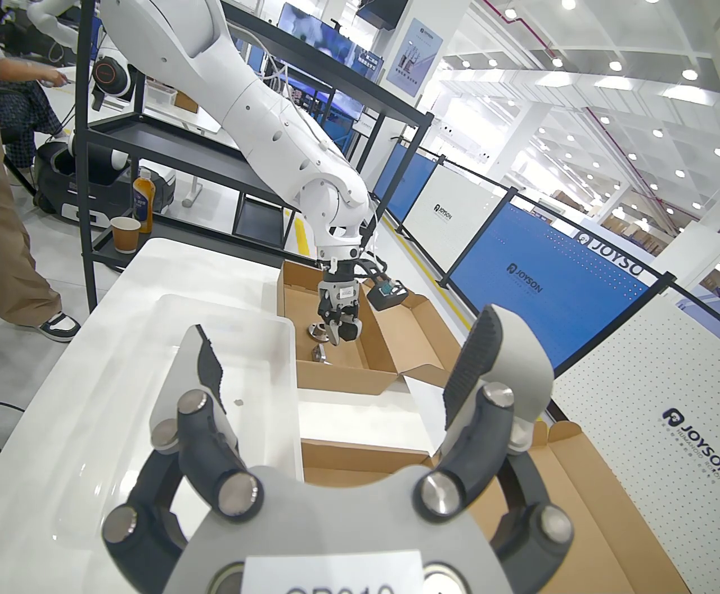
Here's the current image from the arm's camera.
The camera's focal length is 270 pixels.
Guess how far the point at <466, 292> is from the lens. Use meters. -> It's about 2.5 m away.
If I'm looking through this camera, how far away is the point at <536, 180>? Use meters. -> 5.0 m or so.
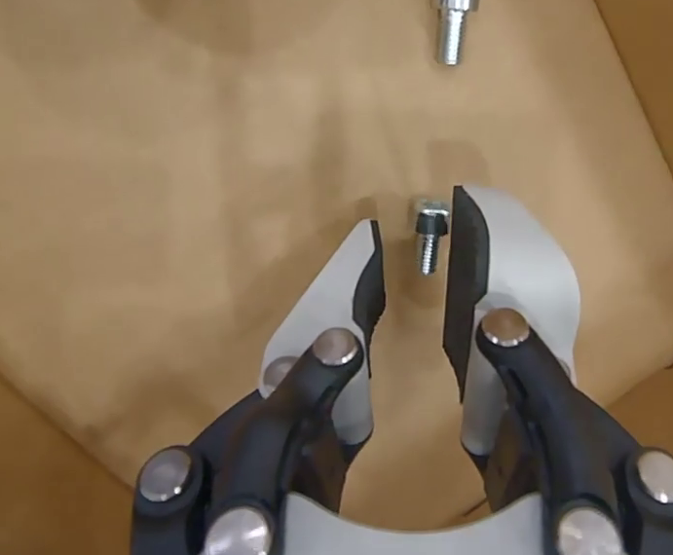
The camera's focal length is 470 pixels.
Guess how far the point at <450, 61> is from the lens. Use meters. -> It's about 0.1 m away.
